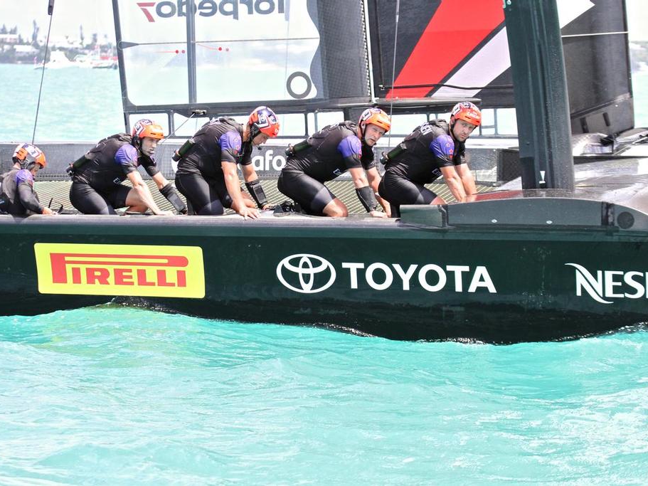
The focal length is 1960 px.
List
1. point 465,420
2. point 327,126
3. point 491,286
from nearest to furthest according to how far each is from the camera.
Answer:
point 465,420 < point 491,286 < point 327,126

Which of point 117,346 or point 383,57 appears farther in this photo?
point 383,57

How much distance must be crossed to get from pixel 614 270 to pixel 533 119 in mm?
1021

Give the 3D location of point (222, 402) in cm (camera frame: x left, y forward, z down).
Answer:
(53, 1033, 84)

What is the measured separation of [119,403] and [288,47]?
32.7ft

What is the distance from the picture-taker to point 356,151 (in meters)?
13.0

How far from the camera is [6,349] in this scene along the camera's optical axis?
1219cm

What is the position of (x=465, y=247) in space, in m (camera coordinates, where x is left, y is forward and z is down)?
(-0.81, 11.29, 0.02)

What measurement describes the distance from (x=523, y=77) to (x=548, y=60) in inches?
9.5

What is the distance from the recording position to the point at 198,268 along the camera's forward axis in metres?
12.4

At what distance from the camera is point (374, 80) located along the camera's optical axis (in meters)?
20.3

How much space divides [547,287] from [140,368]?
2.39m

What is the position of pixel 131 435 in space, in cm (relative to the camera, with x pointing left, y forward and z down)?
(93, 950, 93)

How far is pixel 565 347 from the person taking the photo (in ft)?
37.2

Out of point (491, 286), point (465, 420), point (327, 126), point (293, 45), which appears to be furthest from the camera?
point (293, 45)

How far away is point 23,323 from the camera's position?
514 inches

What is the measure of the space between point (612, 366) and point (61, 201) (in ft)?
28.2

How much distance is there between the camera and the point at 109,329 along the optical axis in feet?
41.1

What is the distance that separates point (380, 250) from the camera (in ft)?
38.1

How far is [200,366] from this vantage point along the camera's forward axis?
449 inches

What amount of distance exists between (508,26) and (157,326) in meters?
3.06

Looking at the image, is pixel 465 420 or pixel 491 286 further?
pixel 491 286

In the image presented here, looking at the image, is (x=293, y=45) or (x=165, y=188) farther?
(x=293, y=45)
